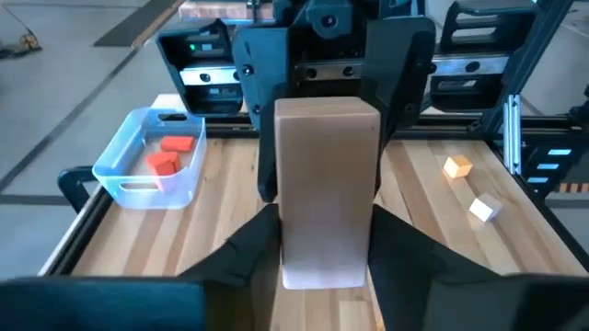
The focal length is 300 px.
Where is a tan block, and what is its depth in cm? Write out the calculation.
Position in the image: (327, 193)
Endpoints: (278, 194), (374, 191)
Size in the image = √((374 - 278)² + (194 - 191)²) = 96 px
Physical size ≈ 2.8 cm
Depth = focal length · physical size / size in the image = 300 · 2.8 / 96 = 8.8 cm
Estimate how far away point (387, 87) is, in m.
0.140
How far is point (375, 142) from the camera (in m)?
0.082
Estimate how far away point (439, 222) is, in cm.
48.1
